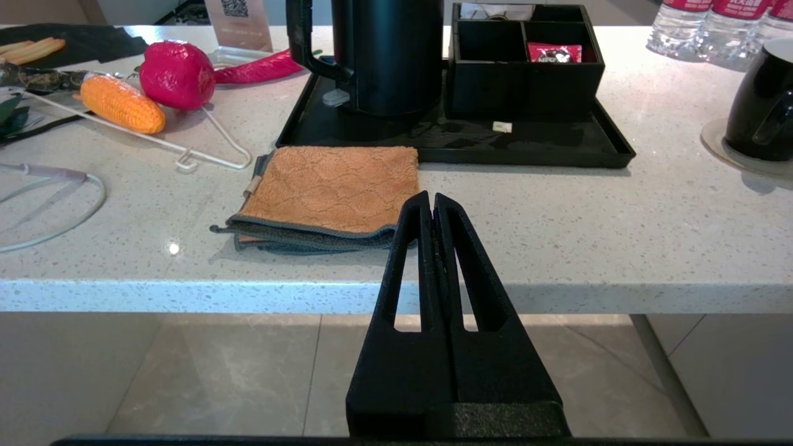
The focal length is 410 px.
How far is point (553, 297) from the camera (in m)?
0.303
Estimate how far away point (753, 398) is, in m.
0.873
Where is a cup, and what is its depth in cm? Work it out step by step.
Location: (758, 137)
Edges: (758, 54), (758, 158)
Size in pixels = 158 - 54 = 104 px
Actual size: about 10.2 cm
Distance = focal length * actual size / size in pixels = 410 * 10.2 / 104 = 40.2 cm
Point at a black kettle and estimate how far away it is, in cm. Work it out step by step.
Location: (384, 72)
Edges: (293, 58), (441, 58)
Size in pixels = 441 - 293 = 148 px
Actual size: about 16.6 cm
Distance = focal length * actual size / size in pixels = 410 * 16.6 / 148 = 46.0 cm
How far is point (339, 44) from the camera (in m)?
0.441
